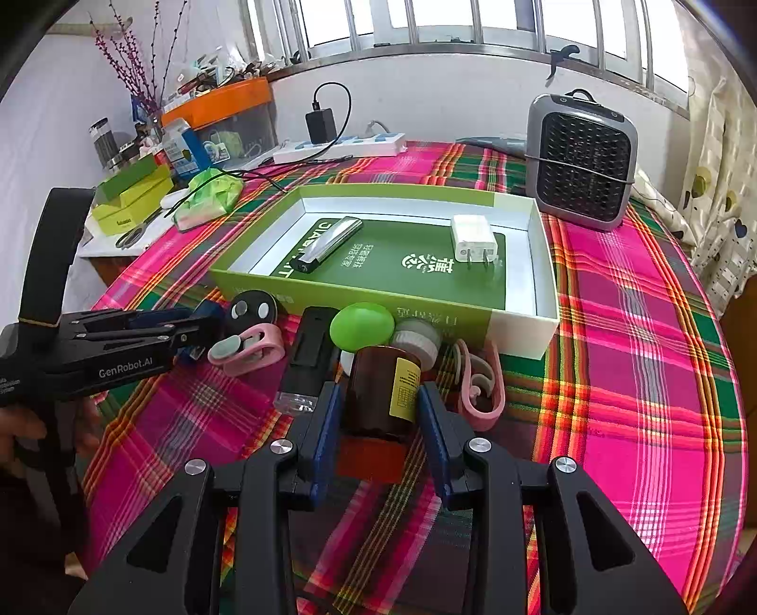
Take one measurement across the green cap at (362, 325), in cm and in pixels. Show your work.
Real size: about 3.4 cm
Endpoints: (329, 335), (393, 317)
Size in pixels = sqrt((393 - 329)^2 + (335 - 317)^2) = 66 px
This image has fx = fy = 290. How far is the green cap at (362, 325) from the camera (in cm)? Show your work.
Distance from the camera = focal length * real size / size in pixels = 290 * 3.4 / 66 = 14.9 cm
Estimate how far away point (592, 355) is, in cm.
14.5
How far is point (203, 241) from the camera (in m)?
0.317
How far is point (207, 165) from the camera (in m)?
0.564
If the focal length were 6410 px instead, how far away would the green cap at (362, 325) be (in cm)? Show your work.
Distance from the camera = focal length * real size / size in pixels = 6410 * 3.4 / 66 = 330.2 cm
